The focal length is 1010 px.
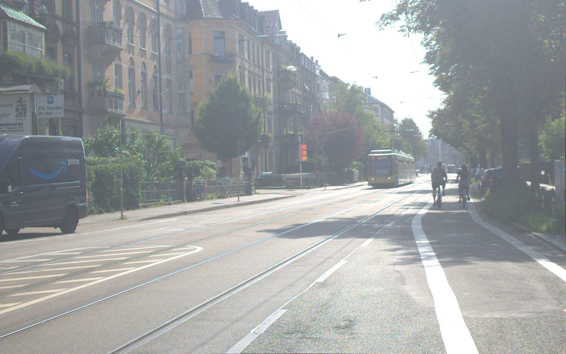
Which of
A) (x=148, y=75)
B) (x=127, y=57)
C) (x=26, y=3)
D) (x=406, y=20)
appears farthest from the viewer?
(x=148, y=75)

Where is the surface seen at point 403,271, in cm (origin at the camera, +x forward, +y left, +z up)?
(1453, -176, -140)

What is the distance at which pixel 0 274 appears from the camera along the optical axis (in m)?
15.7

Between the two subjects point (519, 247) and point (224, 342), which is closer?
point (224, 342)

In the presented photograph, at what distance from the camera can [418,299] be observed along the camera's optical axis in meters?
11.3

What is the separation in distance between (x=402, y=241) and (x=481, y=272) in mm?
6282

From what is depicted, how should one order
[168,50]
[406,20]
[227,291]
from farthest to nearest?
[168,50], [406,20], [227,291]

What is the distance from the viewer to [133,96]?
58.2 meters

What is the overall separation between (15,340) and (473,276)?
6.51 metres

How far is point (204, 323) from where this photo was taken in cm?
975

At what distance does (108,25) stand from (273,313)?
154ft

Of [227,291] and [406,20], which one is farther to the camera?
[406,20]

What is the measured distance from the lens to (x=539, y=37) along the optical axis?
90.0 ft

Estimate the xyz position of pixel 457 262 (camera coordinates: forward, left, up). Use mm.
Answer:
(15261, -2671, -1336)

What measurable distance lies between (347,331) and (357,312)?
3.85 ft

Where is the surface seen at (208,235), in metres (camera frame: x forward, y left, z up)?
(23.99, 1.73, -1.46)

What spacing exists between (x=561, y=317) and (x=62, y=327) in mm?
4931

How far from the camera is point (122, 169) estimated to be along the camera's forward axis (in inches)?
1610

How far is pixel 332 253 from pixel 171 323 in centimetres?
773

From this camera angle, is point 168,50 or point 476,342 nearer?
point 476,342

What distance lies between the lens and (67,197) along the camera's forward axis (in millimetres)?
27281

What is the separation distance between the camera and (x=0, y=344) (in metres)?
9.06

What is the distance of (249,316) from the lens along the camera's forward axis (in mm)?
10259
